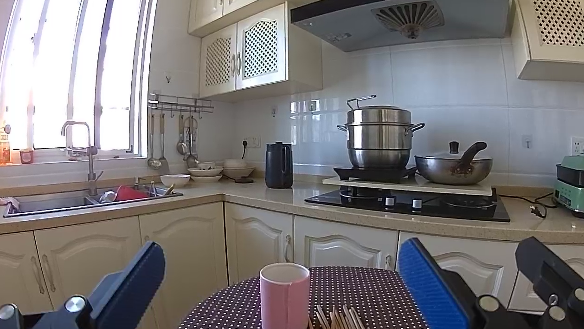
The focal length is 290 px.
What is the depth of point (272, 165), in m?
1.404
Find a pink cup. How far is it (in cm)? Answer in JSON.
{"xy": [277, 317], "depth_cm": 39.6}
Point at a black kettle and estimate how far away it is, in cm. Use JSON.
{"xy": [279, 162], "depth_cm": 139.0}
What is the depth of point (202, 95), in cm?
177.6
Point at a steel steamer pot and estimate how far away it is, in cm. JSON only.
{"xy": [380, 133], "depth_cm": 101.6}
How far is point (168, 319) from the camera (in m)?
1.014
